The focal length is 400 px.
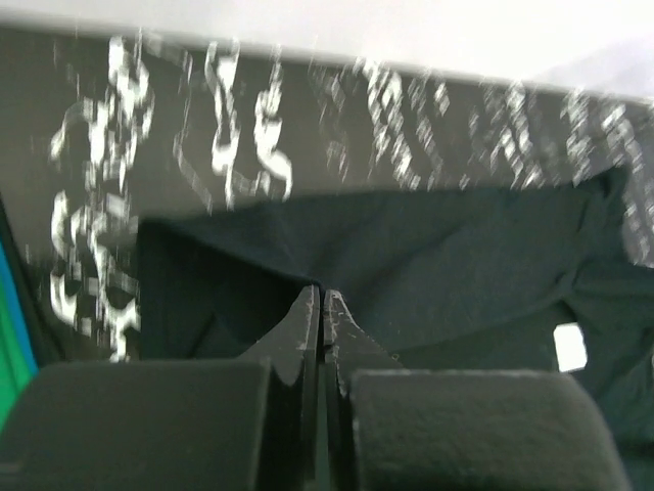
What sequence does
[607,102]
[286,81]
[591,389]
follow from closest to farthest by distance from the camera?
[286,81], [591,389], [607,102]

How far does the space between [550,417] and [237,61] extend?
36.0 cm

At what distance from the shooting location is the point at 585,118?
0.581 m

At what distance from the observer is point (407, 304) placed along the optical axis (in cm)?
36.9

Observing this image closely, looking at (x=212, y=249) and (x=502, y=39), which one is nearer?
(x=212, y=249)

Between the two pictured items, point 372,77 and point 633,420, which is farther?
point 633,420

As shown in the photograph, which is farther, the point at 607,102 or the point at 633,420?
the point at 607,102

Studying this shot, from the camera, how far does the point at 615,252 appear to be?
55.3 centimetres

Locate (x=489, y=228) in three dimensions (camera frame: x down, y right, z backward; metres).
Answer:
(-0.023, 0.180, -0.442)

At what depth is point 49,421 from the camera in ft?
0.119

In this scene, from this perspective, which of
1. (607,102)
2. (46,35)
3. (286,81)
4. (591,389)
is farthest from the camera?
(607,102)

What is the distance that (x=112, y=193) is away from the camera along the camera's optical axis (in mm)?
274

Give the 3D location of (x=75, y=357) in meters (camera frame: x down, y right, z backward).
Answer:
(0.068, -0.159, -0.247)

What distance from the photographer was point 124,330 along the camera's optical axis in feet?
0.862

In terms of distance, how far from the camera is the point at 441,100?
44.4cm

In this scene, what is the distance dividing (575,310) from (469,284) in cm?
18.0

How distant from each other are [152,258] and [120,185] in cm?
5.6

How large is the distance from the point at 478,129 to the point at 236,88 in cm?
28.6

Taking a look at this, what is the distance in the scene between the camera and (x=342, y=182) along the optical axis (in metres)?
0.363

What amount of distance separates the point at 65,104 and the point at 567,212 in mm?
555

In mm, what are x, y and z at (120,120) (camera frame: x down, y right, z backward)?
(-93, -150, -284)

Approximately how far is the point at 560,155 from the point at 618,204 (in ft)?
0.443

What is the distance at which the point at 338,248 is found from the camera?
348 mm
